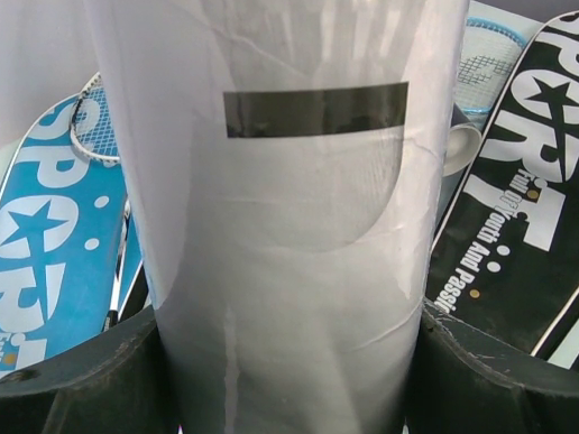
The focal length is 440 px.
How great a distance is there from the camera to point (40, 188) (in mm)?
547

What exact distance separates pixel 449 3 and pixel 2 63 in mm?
670

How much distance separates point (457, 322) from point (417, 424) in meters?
0.030

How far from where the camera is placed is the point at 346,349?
84 mm

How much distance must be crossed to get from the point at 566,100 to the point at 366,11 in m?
0.602

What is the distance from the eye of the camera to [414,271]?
0.290 ft

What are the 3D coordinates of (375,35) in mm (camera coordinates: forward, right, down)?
(63, 12, -26)

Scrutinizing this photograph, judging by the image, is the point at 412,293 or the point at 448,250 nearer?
the point at 412,293

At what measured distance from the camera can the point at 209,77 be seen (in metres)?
0.064

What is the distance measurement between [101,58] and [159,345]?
63 millimetres

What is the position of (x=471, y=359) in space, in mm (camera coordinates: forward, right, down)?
(81, 35, 27)

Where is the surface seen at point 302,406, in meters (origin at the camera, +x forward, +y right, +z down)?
(0.088, 0.003, 0.039)

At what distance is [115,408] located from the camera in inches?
3.05

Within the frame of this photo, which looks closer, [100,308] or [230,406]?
[230,406]

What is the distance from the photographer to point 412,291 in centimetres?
9.0

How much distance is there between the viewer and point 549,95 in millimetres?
551

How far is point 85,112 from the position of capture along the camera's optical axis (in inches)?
24.65

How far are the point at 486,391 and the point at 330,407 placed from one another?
0.108 feet

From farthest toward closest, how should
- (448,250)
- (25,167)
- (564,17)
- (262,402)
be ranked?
(564,17)
(25,167)
(448,250)
(262,402)

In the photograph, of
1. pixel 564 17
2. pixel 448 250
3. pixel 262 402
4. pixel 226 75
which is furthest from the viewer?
pixel 564 17

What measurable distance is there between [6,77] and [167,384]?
0.637m

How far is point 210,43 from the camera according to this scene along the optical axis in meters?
0.062
